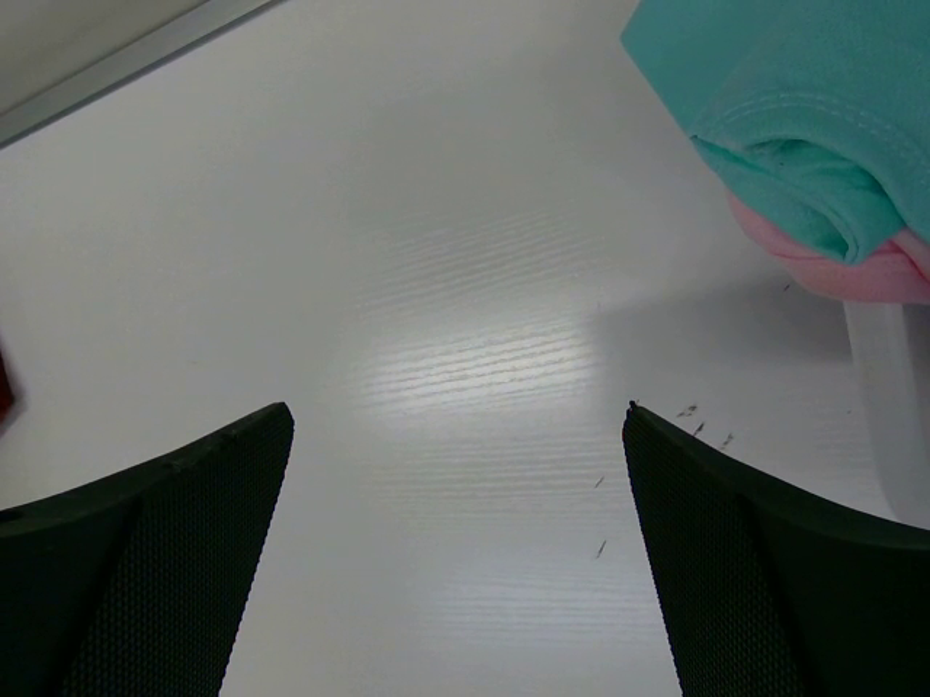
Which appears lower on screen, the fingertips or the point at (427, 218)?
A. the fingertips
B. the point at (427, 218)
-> A.
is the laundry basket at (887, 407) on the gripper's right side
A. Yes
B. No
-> A.
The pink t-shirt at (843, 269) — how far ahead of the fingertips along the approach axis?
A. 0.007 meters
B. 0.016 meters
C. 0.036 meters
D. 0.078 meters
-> C.
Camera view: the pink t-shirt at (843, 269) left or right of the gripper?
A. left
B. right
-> B.
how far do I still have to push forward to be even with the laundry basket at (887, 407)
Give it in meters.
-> 0.010 meters
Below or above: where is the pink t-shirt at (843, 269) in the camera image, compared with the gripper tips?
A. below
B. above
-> B.
